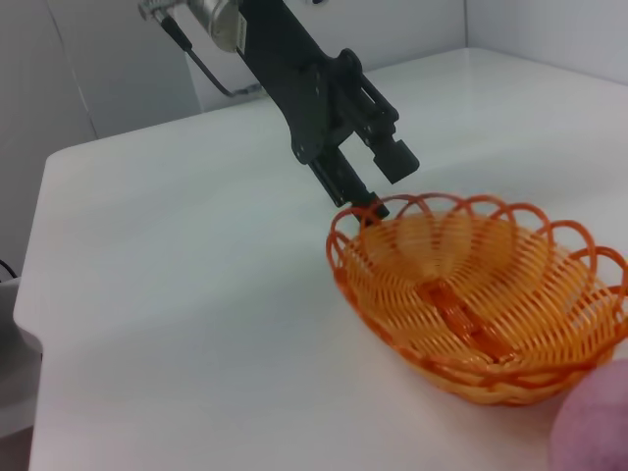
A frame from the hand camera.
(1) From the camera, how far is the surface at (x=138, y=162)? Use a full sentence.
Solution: The surface at (x=138, y=162) has a depth from the camera of 0.653 m.
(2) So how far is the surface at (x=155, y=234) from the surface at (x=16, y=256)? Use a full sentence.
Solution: In the real scene, the surface at (x=155, y=234) and the surface at (x=16, y=256) are separated by 0.665 m, point to point.
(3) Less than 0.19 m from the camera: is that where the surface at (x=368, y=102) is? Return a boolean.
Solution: false
